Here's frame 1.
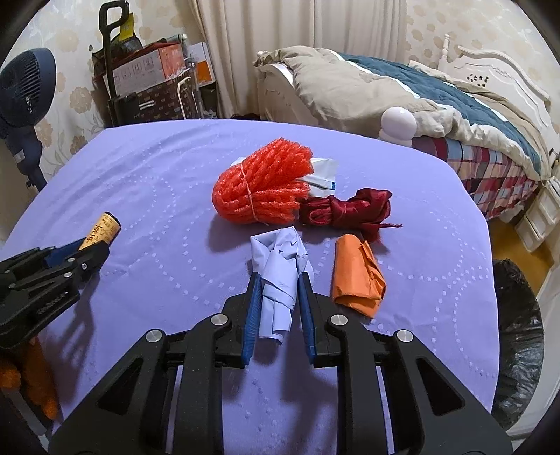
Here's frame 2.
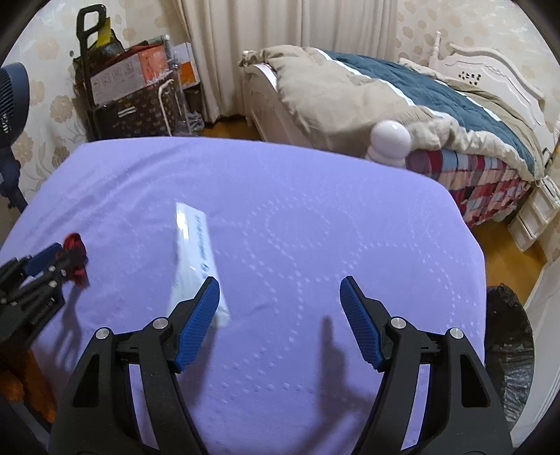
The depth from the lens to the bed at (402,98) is 14.2 inches.
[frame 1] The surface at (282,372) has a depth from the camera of 4.0 inches.
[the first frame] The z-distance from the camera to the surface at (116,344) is 4.1 inches.
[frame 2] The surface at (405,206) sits 7.7 inches from the camera.
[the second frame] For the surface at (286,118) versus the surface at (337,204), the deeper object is the surface at (286,118).
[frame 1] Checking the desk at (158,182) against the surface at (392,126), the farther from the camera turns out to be the surface at (392,126).
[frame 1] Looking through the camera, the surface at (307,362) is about 4.1 inches away.
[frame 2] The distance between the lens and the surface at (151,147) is 11.3 inches.
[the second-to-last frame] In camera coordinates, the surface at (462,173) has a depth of 15.9 inches.
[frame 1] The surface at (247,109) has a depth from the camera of 68.2 inches.
